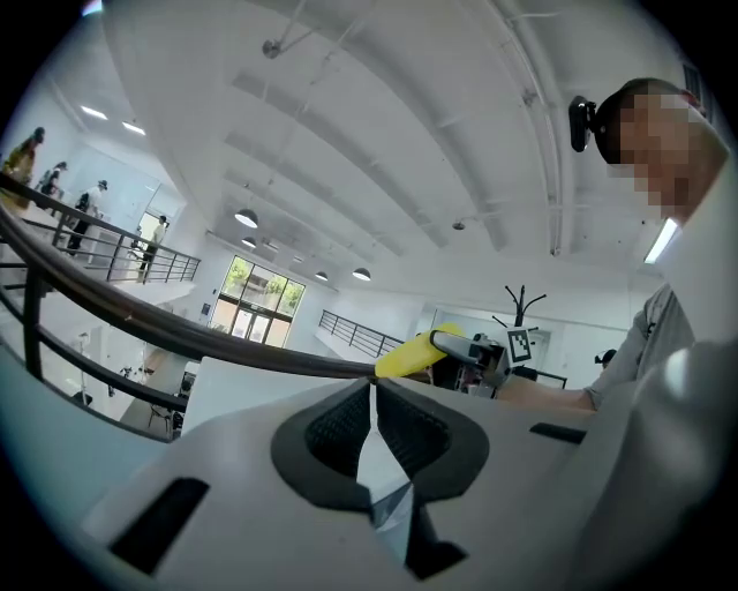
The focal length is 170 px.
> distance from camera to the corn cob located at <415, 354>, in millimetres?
~255 millimetres
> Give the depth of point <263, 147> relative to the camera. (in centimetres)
~271 centimetres
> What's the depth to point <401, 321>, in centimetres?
~502 centimetres
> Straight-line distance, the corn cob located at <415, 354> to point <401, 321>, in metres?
~4.89 metres
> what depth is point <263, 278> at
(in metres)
~6.34 metres
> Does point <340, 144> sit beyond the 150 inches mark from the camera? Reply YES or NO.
NO
